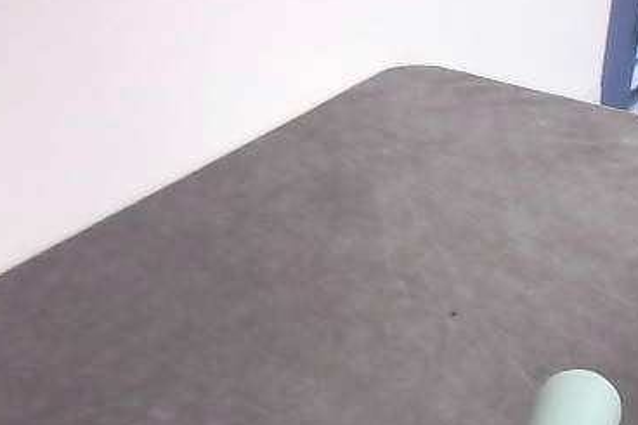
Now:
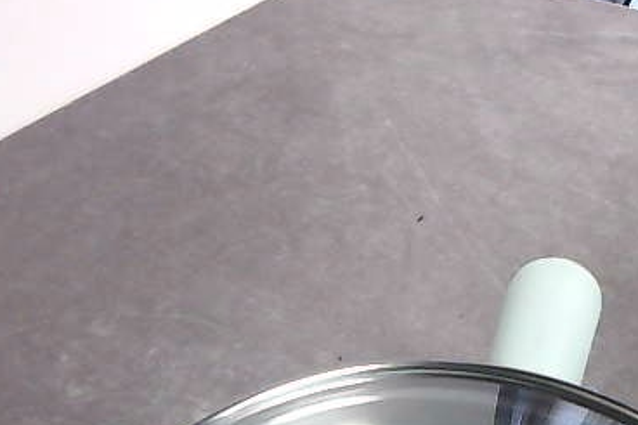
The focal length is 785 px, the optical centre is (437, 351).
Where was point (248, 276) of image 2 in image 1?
[295, 366]
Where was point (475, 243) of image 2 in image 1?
[503, 338]
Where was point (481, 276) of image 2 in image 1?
[508, 369]
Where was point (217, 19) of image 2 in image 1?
[270, 125]
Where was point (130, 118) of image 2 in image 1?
[190, 217]
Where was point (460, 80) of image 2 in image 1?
[490, 184]
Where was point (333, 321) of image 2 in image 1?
[372, 410]
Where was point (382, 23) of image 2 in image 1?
[419, 130]
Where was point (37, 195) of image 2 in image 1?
[105, 287]
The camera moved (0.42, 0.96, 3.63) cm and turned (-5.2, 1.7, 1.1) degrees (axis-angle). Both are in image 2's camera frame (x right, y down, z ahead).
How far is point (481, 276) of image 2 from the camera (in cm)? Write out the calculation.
Match in image 1: (508, 369)
Lens distortion: small
Corrected for the turn = (508, 369) rotated by (5.2, -1.7, -1.1) degrees = (484, 297)
Disparity in y = 297 - 276 = 21 px
Pixels from centre = 297 - 351 = -54 px
Depth = (focal length * move down - pixels from centre * move ahead) / disparity = (785 * 0.96 - (-54) * 3.63) / 21 = (753.6 - (-196.02)) / 21 = 949.62 / 21 = 45.2 cm
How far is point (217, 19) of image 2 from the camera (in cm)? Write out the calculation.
Match in image 1: (270, 125)
Lens distortion: small
Corrected for the turn = (270, 125) rotated by (5.2, -1.7, -1.1) degrees = (235, 47)
Disparity in y = 47 - 19 = 28 px
Pixels from centre = 47 - 351 = -304 px
Depth = (focal length * move down - pixels from centre * move ahead) / disparity = (785 * 0.96 - (-304) * 3.63) / 28 = (753.6 - (-1103.52)) / 28 = 1857.12 / 28 = 66.3 cm
